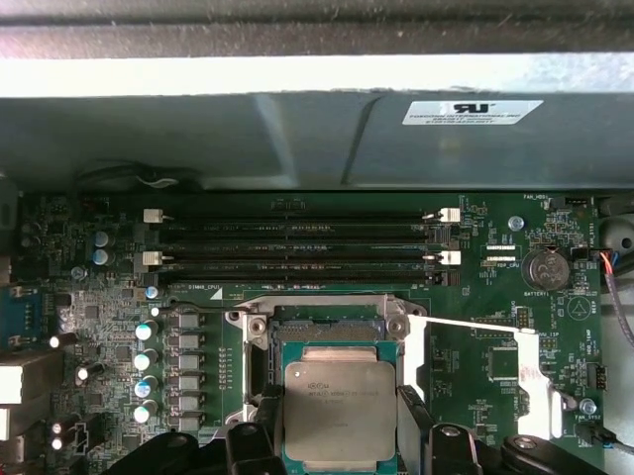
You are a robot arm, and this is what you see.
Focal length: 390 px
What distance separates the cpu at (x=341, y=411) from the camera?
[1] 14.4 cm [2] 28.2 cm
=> [1] 14.4 cm
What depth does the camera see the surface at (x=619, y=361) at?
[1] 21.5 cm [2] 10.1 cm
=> [1] 21.5 cm
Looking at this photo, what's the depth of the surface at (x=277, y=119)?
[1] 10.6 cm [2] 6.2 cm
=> [1] 10.6 cm
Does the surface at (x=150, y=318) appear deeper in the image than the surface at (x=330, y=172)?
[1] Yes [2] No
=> [1] Yes
